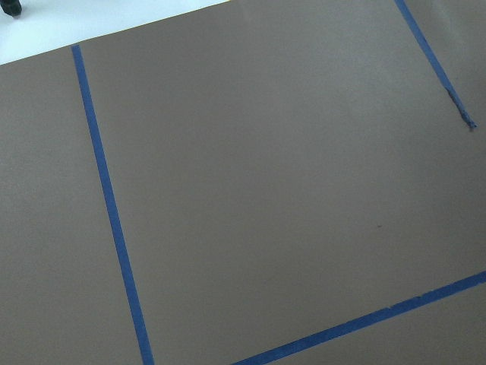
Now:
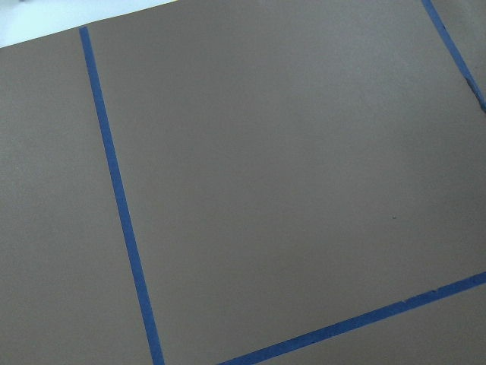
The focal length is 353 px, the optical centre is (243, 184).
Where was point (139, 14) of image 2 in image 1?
[130, 31]
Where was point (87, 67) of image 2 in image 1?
[80, 83]
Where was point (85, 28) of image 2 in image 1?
[77, 46]
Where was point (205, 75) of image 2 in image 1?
[194, 90]
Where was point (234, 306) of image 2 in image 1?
[223, 315]
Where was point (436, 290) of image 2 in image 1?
[420, 296]
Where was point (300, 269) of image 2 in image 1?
[288, 277]
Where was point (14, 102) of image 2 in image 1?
[8, 118]
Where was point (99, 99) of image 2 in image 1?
[91, 114]
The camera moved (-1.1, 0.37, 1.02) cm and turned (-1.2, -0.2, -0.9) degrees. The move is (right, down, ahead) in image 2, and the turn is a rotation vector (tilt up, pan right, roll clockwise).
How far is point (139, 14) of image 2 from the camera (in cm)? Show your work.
Same point in image 1: (130, 31)
Lens distortion: small
Without the rotation = (130, 31) rotated by (1.2, 0.2, 0.9) degrees = (133, 21)
Shift in y = 21 - 14 = 7 px, too small to triangulate
Estimated depth ≈ 42.3 cm
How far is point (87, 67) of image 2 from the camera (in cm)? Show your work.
Same point in image 1: (80, 83)
Lens distortion: small
Without the rotation = (80, 83) rotated by (1.2, 0.2, 0.9) degrees = (82, 73)
Shift in y = 73 - 67 = 6 px, too small to triangulate
Estimated depth ≈ 40.4 cm
